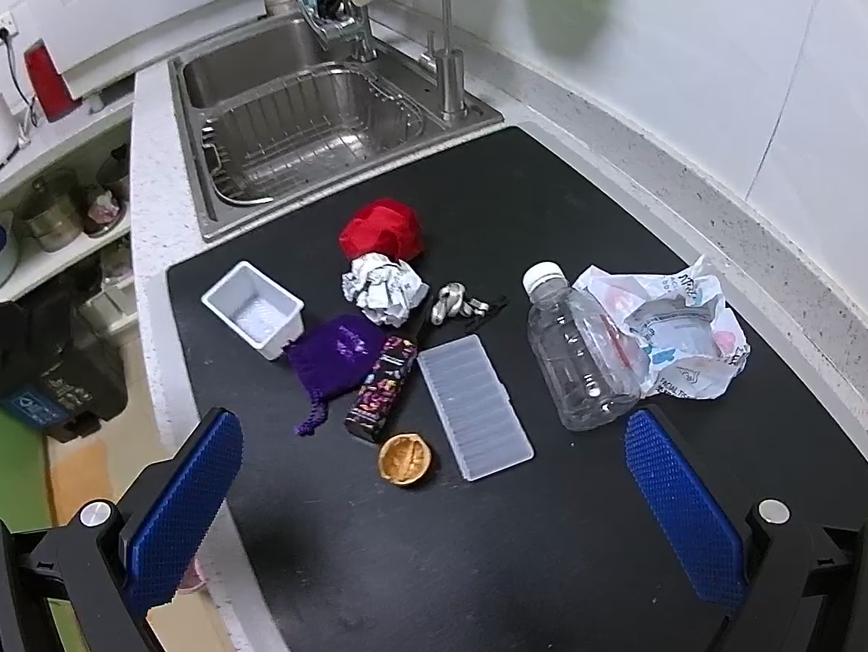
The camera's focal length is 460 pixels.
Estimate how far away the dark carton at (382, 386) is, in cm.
33.6
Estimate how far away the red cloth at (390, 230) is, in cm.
40.8
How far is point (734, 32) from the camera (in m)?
0.29
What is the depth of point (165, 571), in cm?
6.3
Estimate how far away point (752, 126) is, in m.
0.32
